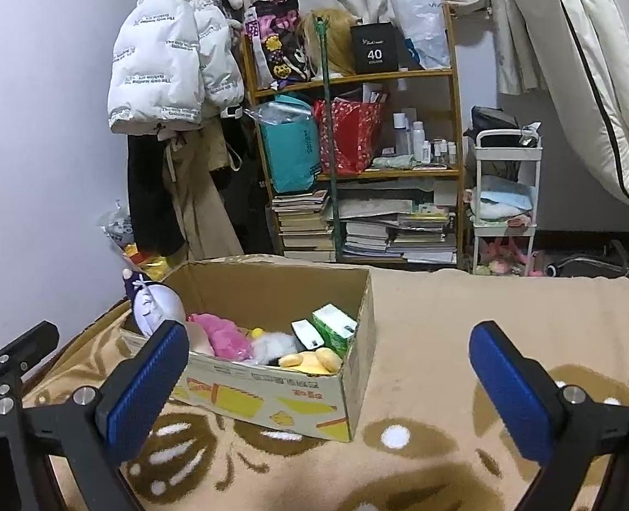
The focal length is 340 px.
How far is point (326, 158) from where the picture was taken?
Point (326, 158) has a depth from the camera of 107.9 centimetres.
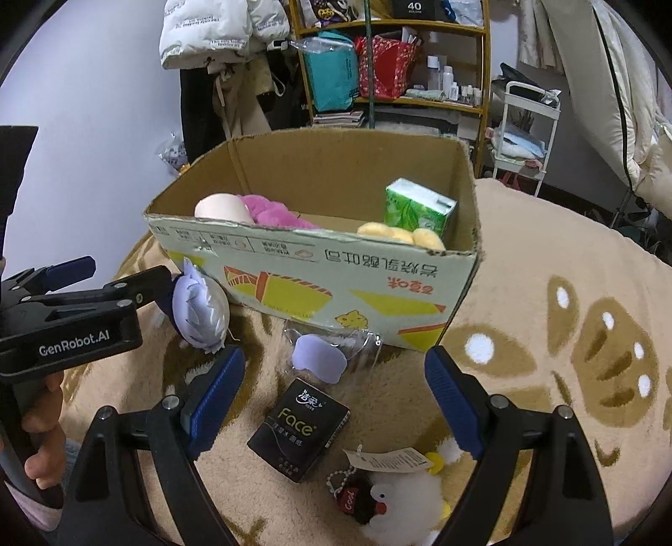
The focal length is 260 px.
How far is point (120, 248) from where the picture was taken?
Point (120, 248) has a depth from the camera of 84.0 centimetres.
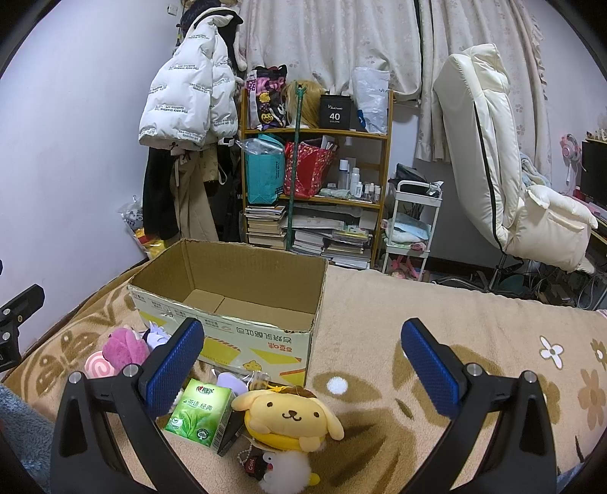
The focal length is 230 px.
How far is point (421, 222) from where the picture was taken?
Point (421, 222) has a depth from the camera of 101.4 centimetres.
